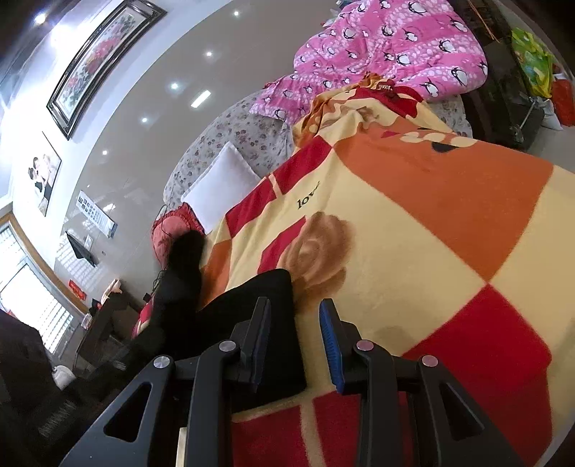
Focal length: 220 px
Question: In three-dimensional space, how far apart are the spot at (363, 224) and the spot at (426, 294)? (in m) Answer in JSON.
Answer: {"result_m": 0.103}

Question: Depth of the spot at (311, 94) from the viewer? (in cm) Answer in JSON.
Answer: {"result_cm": 86.6}

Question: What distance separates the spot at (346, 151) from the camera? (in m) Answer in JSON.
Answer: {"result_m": 0.325}

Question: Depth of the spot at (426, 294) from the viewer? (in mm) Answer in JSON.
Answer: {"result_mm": 113}

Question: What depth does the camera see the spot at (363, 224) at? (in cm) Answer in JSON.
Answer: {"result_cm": 20.2}

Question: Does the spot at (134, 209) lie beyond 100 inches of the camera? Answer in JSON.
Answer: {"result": false}

